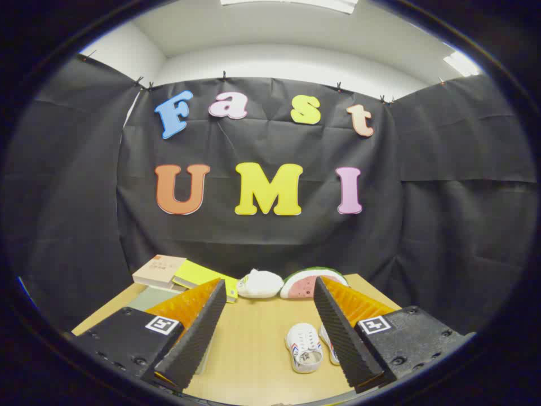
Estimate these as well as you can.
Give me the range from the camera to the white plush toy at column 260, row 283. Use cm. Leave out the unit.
63.0
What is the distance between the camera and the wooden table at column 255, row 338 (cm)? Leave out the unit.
37.5
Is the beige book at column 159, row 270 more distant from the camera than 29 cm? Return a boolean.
true
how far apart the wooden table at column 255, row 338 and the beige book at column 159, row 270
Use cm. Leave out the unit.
44.2
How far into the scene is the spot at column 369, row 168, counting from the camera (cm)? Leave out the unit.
91.4
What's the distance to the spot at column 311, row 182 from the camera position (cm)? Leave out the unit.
91.3
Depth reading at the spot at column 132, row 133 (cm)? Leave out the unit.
78.8
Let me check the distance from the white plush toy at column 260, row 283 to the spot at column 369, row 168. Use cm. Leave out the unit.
88.7
